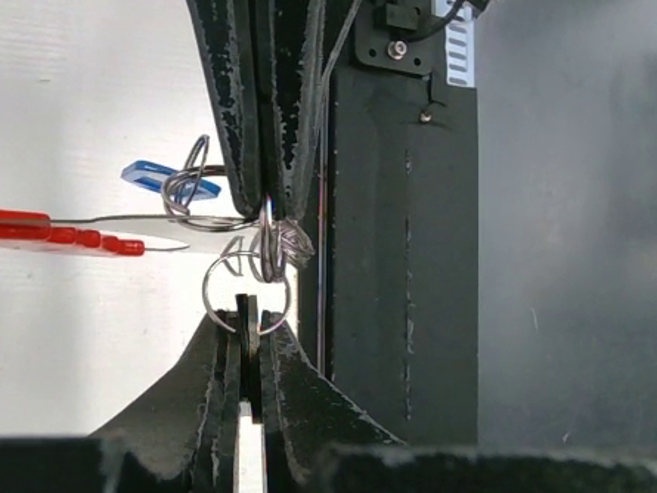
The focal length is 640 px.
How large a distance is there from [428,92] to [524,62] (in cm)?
11.0

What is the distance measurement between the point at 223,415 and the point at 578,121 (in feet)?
1.85

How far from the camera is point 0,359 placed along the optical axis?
344mm

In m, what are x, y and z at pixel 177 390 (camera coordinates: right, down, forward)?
(-0.022, 0.021, 0.093)

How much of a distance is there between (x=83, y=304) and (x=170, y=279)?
55mm

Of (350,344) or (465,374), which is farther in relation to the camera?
(465,374)

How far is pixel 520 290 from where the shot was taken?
1.768ft

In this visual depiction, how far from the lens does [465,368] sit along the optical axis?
19.82 inches

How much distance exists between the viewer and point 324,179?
1.517 ft

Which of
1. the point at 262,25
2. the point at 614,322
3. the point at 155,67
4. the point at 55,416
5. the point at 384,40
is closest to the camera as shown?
the point at 262,25

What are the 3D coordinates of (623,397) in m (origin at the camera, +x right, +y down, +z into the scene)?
(0.257, 0.133, 0.591)

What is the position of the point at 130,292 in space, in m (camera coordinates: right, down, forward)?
(-0.121, 0.028, 0.383)

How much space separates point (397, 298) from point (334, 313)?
5.4cm

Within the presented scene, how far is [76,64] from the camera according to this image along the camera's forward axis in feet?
1.23

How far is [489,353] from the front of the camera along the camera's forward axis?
51.8cm

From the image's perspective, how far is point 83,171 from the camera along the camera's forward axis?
373 millimetres

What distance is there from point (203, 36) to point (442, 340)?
0.42m

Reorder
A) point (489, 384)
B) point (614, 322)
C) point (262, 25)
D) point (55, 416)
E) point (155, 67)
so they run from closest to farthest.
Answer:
point (262, 25), point (55, 416), point (155, 67), point (489, 384), point (614, 322)

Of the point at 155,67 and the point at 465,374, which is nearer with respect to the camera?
the point at 155,67

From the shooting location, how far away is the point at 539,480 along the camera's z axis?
3.4 centimetres

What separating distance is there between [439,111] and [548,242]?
0.490 ft

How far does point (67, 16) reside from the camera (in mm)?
373

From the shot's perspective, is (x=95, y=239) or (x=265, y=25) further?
(x=95, y=239)
